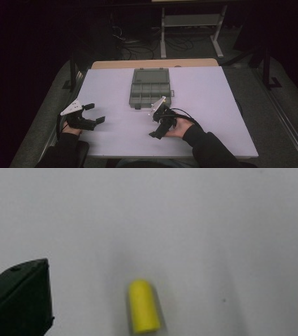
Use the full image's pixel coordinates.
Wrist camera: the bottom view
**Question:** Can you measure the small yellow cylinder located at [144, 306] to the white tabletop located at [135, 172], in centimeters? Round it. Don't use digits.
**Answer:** eight centimetres

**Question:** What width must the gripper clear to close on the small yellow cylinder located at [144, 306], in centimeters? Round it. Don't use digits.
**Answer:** one centimetre

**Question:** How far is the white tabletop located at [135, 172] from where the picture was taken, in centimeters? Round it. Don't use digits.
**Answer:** sixteen centimetres

